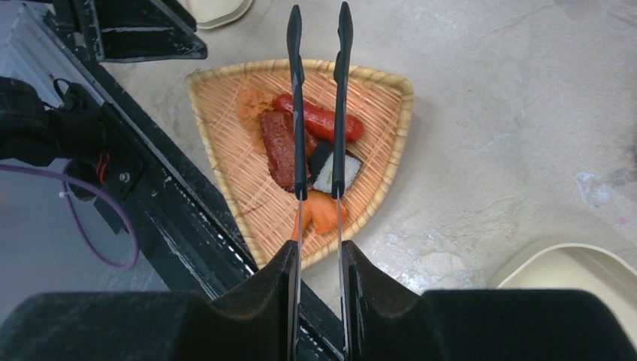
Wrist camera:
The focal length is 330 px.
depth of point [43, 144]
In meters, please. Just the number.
0.371
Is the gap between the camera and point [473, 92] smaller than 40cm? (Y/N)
Y.
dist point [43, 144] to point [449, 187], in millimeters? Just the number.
446
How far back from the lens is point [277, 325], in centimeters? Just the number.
7.4
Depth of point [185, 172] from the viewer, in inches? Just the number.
16.5
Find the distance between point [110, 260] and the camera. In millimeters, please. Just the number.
469
